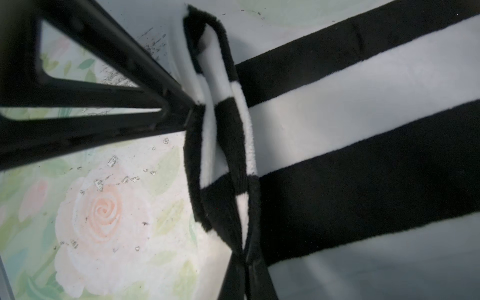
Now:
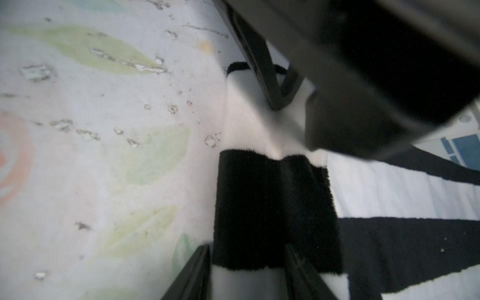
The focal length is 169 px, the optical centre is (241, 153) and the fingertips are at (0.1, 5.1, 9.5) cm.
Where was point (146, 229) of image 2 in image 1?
[171, 216]
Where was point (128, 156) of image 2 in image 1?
[152, 181]
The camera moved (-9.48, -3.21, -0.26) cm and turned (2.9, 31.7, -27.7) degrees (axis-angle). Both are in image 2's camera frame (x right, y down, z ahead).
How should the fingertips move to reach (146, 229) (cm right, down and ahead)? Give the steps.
Same point in image 1: (171, 216)
Lens distortion: small
With the camera's turn undone = (171, 216) rotated by (-2.9, -31.7, 27.7) degrees = (-44, 171)
Parallax in x = -44 - 146 = -190 px
Pixels from centre = -44 - 241 = -285 px
Depth = (focal length * move right - pixels from centre * move ahead) / parallax = (169 * (-9.48) - (-285) * (-0.26)) / (-190) = (-1602.12 - 74.1) / (-190) = -1676.22 / (-190) = 8.8 cm
Right of the camera ~ -5.0 cm
Down from the camera ~ 3.7 cm
From the fingertips = (right, down, depth) - fingertips = (-5.0, 3.7, 8.8) - (0.1, 5.1, 9.5) = (-5.1, -1.4, -0.7) cm
Would closing now pinch that exact spot? no
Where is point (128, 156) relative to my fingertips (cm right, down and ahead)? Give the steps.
Same point in image 1: (152, 181)
Lens distortion: small
With the camera's turn undone = (152, 181) rotated by (-2.9, -31.7, 27.7) degrees = (-52, 101)
Parallax in x = -52 - 128 = -180 px
Pixels from centre = -52 - 241 = -293 px
Depth = (focal length * move right - pixels from centre * move ahead) / parallax = (169 * (-9.48) - (-293) * (-0.26)) / (-180) = (-1602.12 - 76.18) / (-180) = -1678.3 / (-180) = 9.3 cm
Right of the camera = (x - centre x) * depth / focal length = (128 - 241) * 9.3 / 169 = -6.2 cm
Down from the camera = (y - centre y) * depth / focal length = (156 - 153) * 9.3 / 169 = 0.2 cm
From the fingertips = (right, down, depth) - fingertips = (-6.2, 0.2, 9.3) - (0.1, 5.1, 9.5) = (-6.3, -4.9, -0.2) cm
Would closing now pinch that exact spot? no
